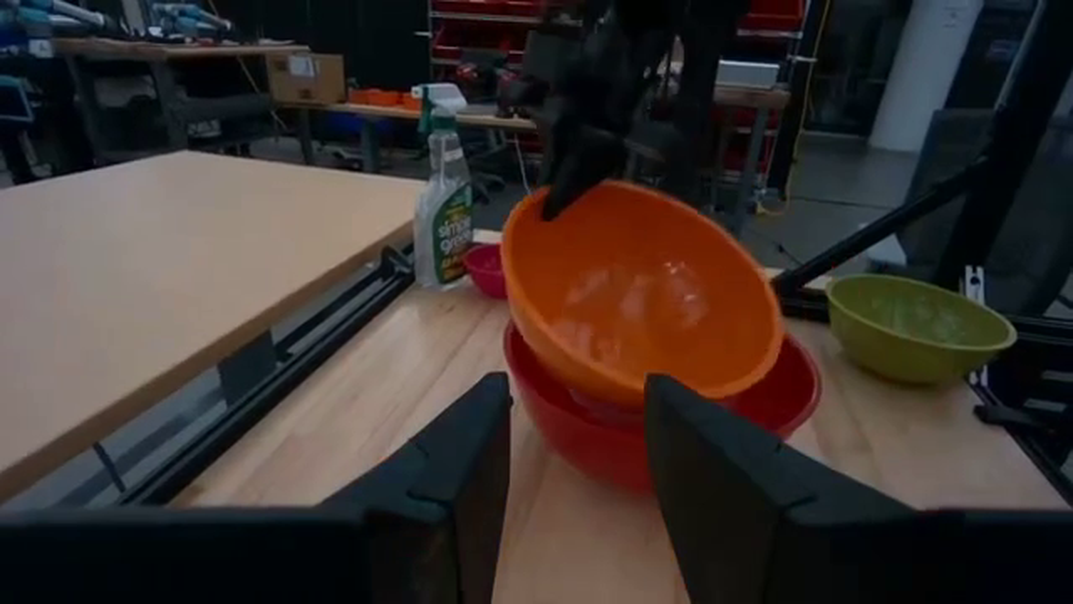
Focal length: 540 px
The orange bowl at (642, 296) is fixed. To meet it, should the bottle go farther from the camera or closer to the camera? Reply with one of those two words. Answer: Closer.
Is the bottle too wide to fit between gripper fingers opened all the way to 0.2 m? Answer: No.
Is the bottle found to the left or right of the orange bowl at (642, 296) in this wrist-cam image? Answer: Left.
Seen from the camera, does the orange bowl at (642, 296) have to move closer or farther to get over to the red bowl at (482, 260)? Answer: Farther.
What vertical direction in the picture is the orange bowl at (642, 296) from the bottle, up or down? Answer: Down.
